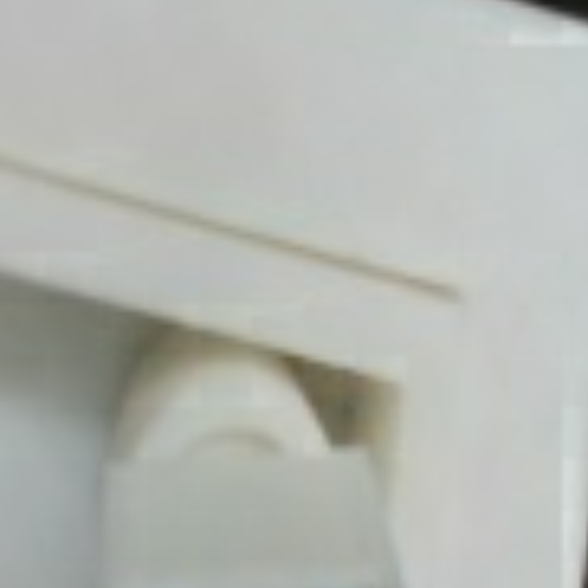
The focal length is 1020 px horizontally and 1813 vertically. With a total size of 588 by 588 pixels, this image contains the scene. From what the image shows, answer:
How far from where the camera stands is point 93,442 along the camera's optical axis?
154 mm

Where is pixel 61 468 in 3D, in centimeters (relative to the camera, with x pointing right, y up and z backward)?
(-3.6, -1.5, -15.4)

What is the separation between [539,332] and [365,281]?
0.02 meters

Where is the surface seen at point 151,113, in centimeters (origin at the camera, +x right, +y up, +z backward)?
(-1.7, 1.2, -12.3)

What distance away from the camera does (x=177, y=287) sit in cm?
12.6

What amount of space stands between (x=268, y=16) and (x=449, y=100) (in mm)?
23

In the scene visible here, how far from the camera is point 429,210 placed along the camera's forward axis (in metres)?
0.13

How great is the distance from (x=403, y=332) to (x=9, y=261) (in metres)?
0.05

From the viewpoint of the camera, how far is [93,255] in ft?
0.41

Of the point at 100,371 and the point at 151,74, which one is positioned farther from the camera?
the point at 100,371

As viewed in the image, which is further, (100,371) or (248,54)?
(100,371)

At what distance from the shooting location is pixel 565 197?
5.19 inches

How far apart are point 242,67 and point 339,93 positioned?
0.039 feet

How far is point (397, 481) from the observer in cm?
13.2

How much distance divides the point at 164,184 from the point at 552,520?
0.06m

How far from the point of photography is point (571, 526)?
0.14m

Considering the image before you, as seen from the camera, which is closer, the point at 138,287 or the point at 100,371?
the point at 138,287

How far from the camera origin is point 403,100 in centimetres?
12.7

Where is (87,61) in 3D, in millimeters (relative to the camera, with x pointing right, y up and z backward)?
(-25, 16, -121)

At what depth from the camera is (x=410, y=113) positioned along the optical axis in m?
0.13
